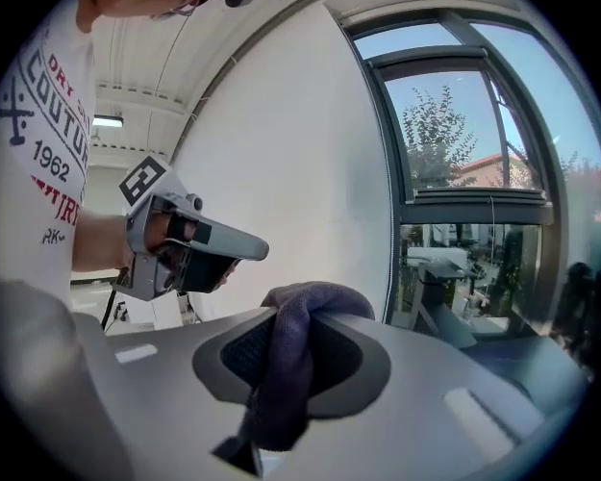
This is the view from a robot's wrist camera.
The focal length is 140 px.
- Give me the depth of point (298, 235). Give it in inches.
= 17.5
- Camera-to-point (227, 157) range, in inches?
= 29.2
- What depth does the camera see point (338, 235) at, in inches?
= 14.5
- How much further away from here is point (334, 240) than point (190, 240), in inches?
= 10.1
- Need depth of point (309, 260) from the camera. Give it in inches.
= 16.8
